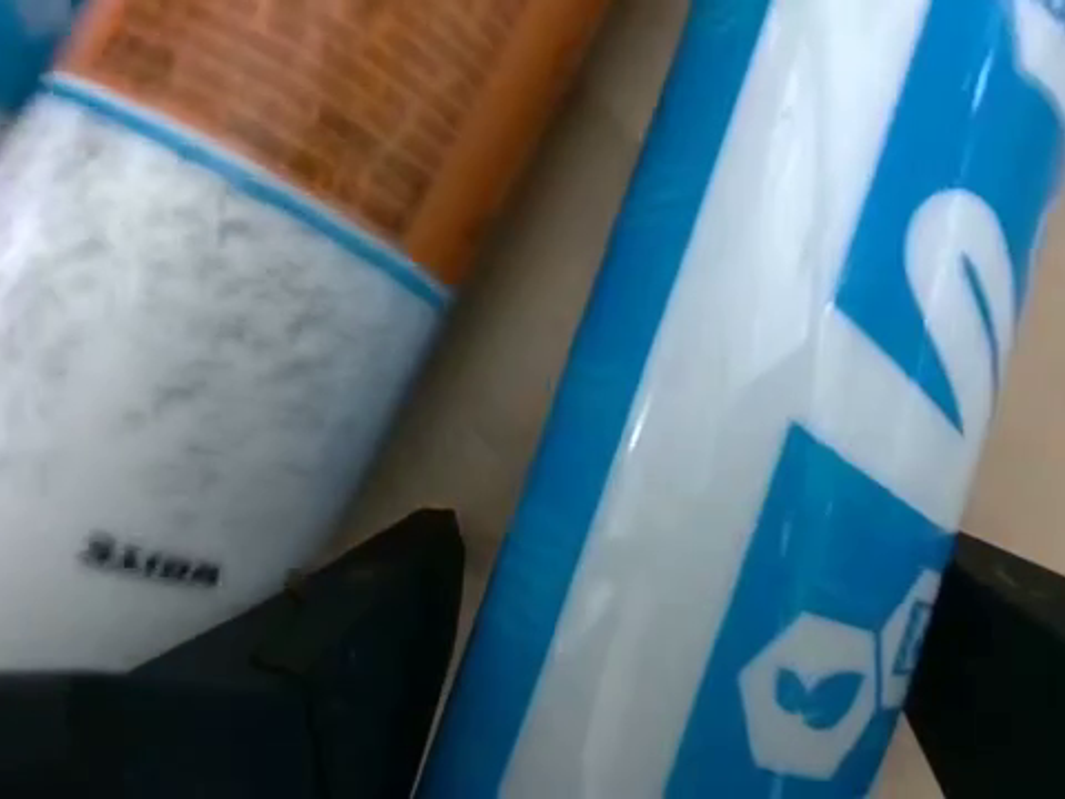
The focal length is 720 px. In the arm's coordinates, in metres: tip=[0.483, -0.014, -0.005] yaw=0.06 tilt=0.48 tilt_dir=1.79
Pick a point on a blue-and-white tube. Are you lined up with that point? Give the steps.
Blue-and-white tube: at (691, 662)
Spot straight below the gripper: (660, 526)
Error right in the image ≈ 0.003 m
Error up in the image ≈ -0.008 m
Image right, in the arm's axes = (cos(yaw), sin(yaw)) = (cos(0.06), sin(0.06)) = (0.998, 0.060)
Image up, in the arm's axes = (-sin(yaw), cos(yaw)) = (-0.060, 0.998)
Move = error right × image right + error up × image up = 0.003 × (0.998, 0.060) + (-0.008) × (-0.060, 0.998) = (0.003, -0.008) m
Target = tip + move = (0.483, -0.014) + (0.003, -0.008) = (0.486, -0.022) m
Length of the move = √(0.003² + (-0.008)²) = 0.009 m
Lined up (within 0.02 m)? 0.009 < 0.02, so yes
